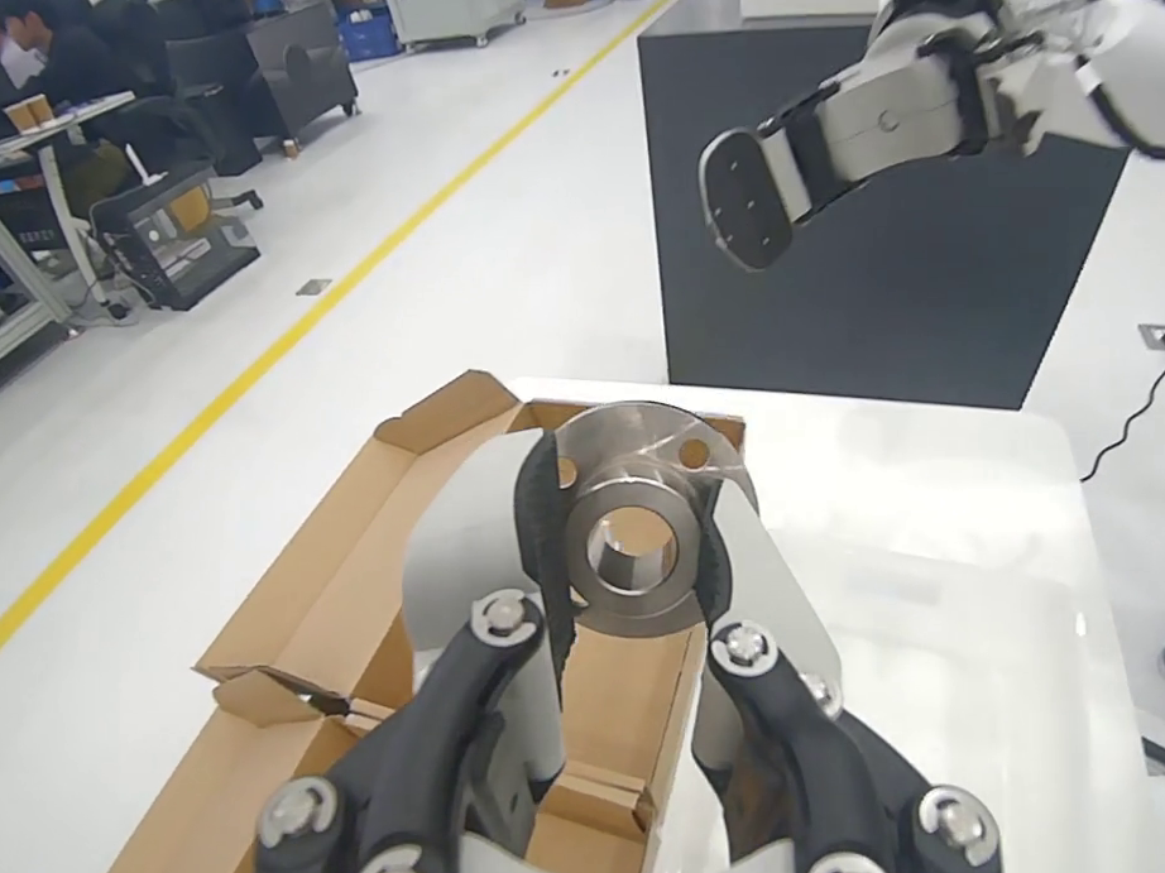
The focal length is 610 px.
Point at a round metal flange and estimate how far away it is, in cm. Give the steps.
Pixel: (658, 460)
Opposite edges: (650, 403), (670, 632)
Size in pixels = √((670 − 650)² + (632 − 403)²) = 230 px
True size ≈ 5.2 cm
Depth = focal length × true size ÷ size in pixels = 610 × 5.2 ÷ 230 = 13.8 cm
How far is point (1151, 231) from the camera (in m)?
2.111
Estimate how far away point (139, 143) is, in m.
2.467
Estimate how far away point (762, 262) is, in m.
0.285
